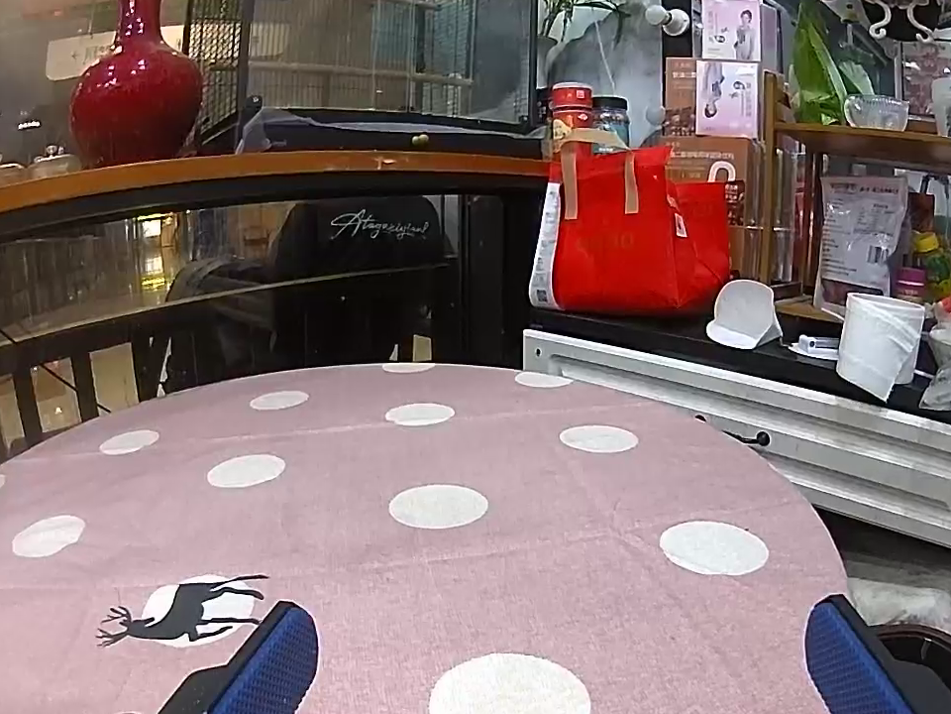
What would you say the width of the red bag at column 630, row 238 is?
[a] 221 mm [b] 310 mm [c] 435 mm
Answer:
[b]
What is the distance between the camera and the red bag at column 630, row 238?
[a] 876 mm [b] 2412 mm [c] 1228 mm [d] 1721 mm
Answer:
[a]
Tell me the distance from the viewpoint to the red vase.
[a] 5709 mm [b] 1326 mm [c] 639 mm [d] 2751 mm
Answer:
[c]
